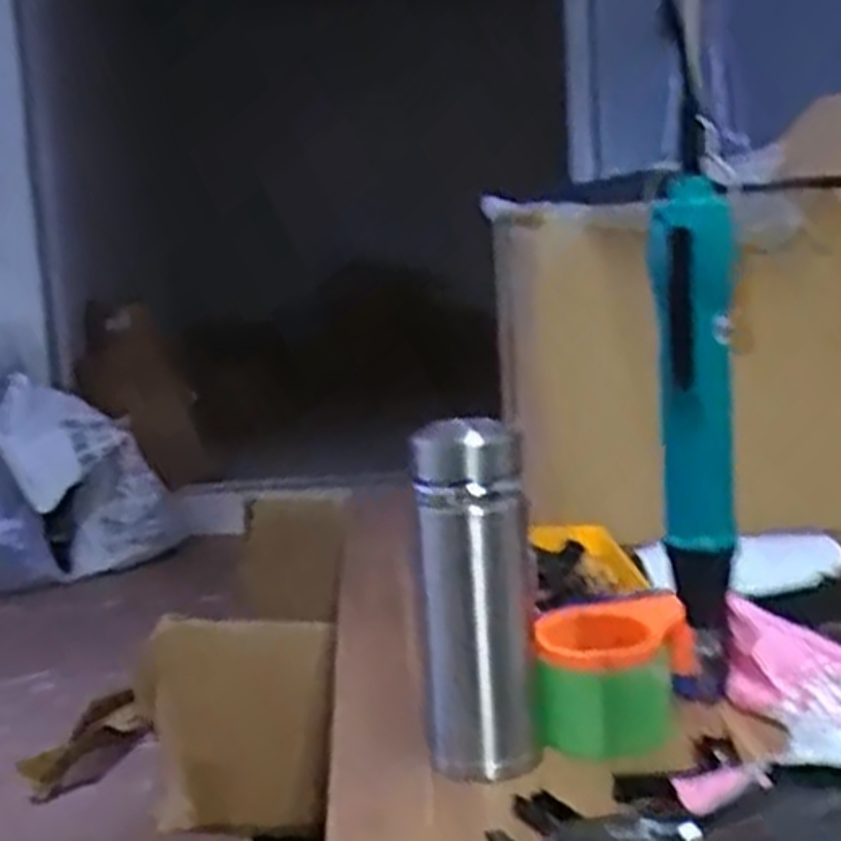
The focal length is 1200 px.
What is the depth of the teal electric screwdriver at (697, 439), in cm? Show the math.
Edge pixels: (693, 175), (690, 699)
Physical size across the view ≈ 25.2 cm
Size in the image = √((693 − 690)² + (699 − 175)²) = 524 px
Distance from the camera = focal length × physical size ÷ size in the image = 1200 × 25.2 ÷ 524 = 57.7 cm
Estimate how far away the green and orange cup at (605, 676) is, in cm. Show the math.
Edge pixels: (615, 598), (615, 760)
Physical size across the view ≈ 10.4 cm
Size in the image = 760 − 598 = 162 px
Distance from the camera = focal length × physical size ÷ size in the image = 1200 × 10.4 ÷ 162 = 77.0 cm
